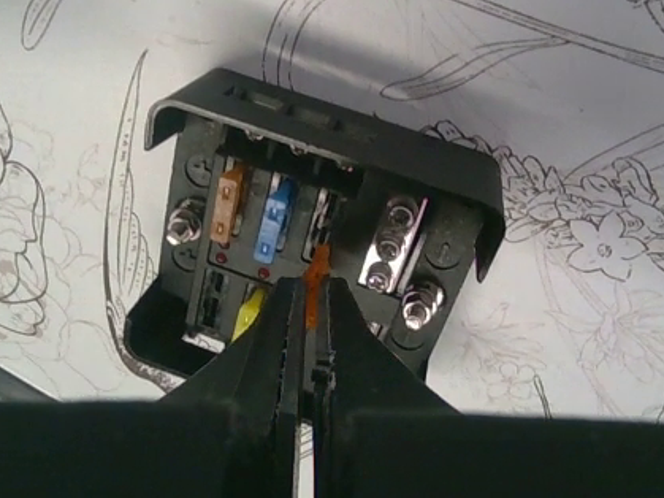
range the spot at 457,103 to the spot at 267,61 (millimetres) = 52
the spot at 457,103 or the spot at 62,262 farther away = spot at 62,262
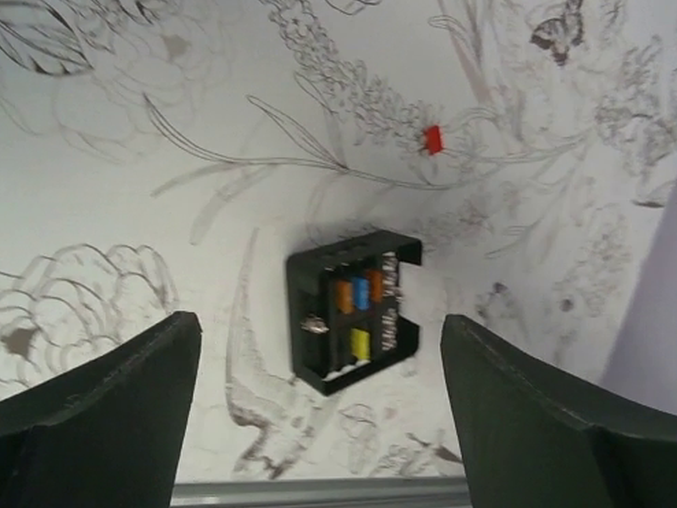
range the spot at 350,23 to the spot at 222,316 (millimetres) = 186
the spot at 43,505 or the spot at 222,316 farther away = spot at 222,316
